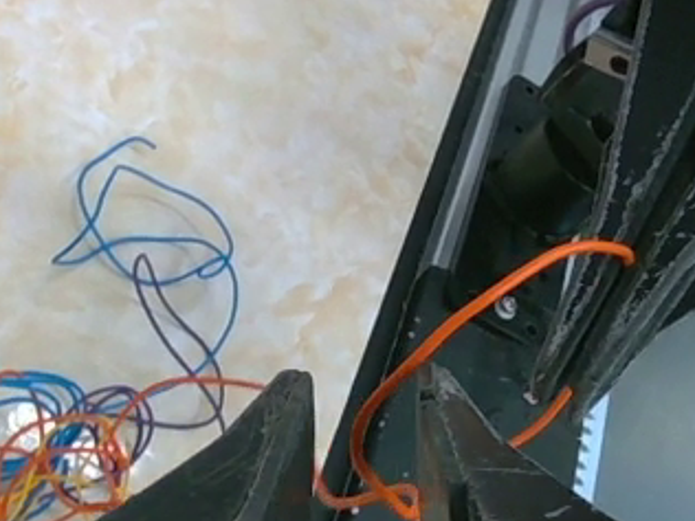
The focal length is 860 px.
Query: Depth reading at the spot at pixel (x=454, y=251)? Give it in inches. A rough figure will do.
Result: 19 inches.
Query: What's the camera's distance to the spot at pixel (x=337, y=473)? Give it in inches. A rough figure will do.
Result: 16 inches.
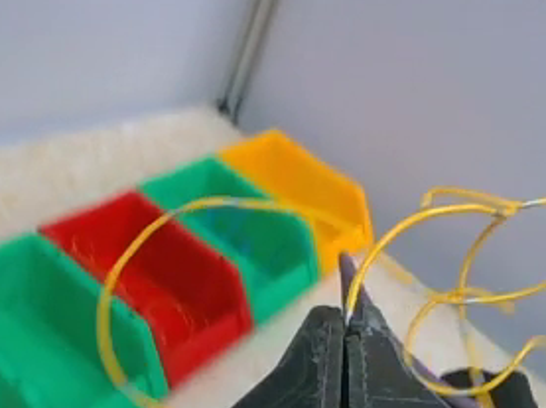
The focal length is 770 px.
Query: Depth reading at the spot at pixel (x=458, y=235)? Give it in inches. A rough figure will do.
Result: 38 inches.
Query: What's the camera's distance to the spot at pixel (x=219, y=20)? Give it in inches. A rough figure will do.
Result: 42 inches.
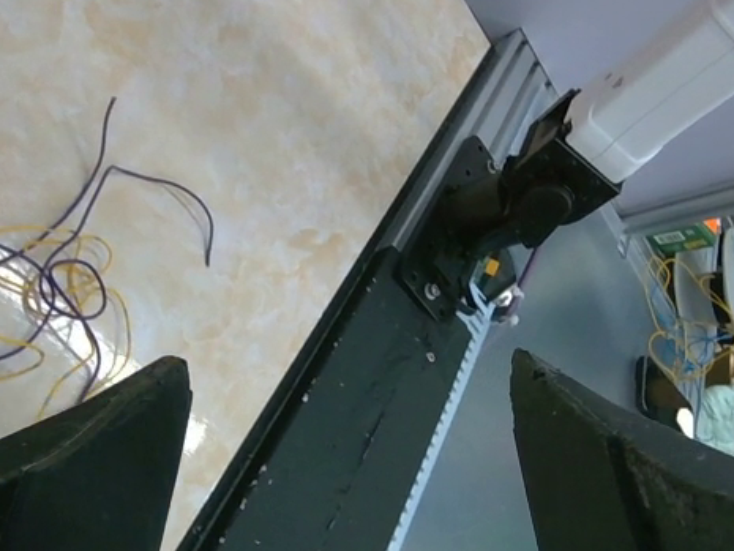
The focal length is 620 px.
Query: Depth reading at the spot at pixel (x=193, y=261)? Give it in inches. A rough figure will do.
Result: 14 inches.
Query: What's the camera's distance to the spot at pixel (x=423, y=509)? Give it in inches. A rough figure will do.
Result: 18 inches.
